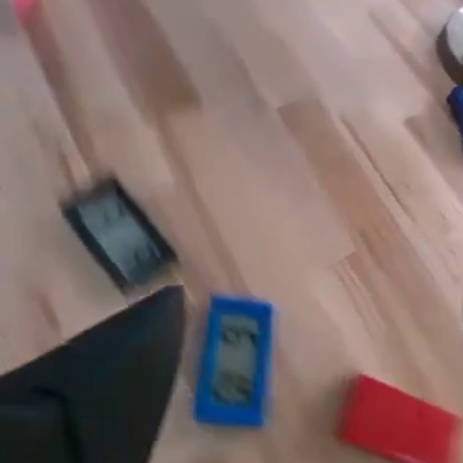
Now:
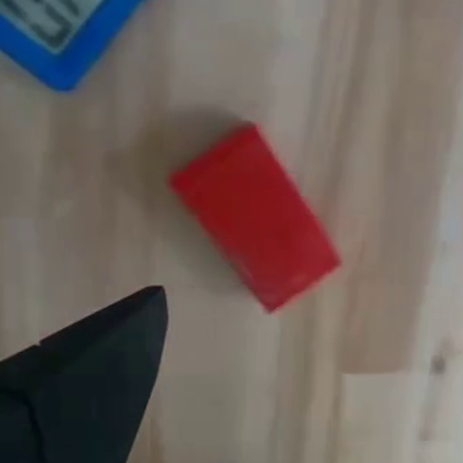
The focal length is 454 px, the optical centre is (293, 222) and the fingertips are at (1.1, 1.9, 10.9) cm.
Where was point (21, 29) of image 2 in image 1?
[229, 407]
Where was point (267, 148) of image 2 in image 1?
[377, 380]
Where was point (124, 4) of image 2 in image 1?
[267, 361]
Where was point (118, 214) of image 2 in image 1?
out of view
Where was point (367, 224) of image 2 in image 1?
[451, 387]
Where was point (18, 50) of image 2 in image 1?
[234, 419]
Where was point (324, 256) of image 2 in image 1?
[444, 420]
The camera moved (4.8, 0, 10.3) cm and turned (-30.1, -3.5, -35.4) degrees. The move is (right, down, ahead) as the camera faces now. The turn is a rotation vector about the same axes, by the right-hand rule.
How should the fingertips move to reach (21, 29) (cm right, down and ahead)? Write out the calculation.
Same point in image 1: (229, 407)
Lens distortion: small
Without the rotation = (229, 407) rotated by (30.1, 3.5, 35.4) degrees = (239, 114)
Parallax in x = 239 − 21 = 218 px
Pixels from centre = 239 − 293 = -54 px
Depth = (focal length × move right − pixels from centre × move ahead) ÷ parallax = (454 × 4.8 − (-54) × 10.3) ÷ 218 = (2179.2 − (-556.2)) ÷ 218 = 2735.4 ÷ 218 = 12.5 cm
Right of the camera ≈ -7.6 cm
Down from the camera ≈ -5.4 cm
From the fingertips = (right, down, depth) − fingertips = (-7.6, -5.4, 12.5) − (1.1, 1.9, 10.9) = (-8.7, -7.3, 1.6) cm
Between the fingers? no
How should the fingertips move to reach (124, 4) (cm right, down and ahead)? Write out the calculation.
Same point in image 1: (267, 361)
Lens distortion: small
Without the rotation = (267, 361) rotated by (30.1, 3.5, 35.4) degrees = (292, 99)
Parallax in x = 292 − 124 = 168 px
Pixels from centre = 292 − 293 = -1 px
Depth = (focal length × move right − pixels from centre × move ahead) ÷ parallax = (454 × 4.8 − (-1) × 10.3) ÷ 168 = (2179.2 − (-10.3)) ÷ 168 = 2189.5 ÷ 168 = 13.0 cm
Right of the camera = (x − centre x) × depth ÷ focal length = (124 − 293) × 13.0 ÷ 454 = -4.8 cm
Down from the camera = (y − centre y) × depth ÷ focal length = (4 − 222) × 13.0 ÷ 454 = -6.2 cm
From the fingertips = (right, down, depth) − fingertips = (-4.8, -6.2, 13.0) − (1.1, 1.9, 10.9) = (-5.9, -8.1, 2.1) cm
Between the fingers? no
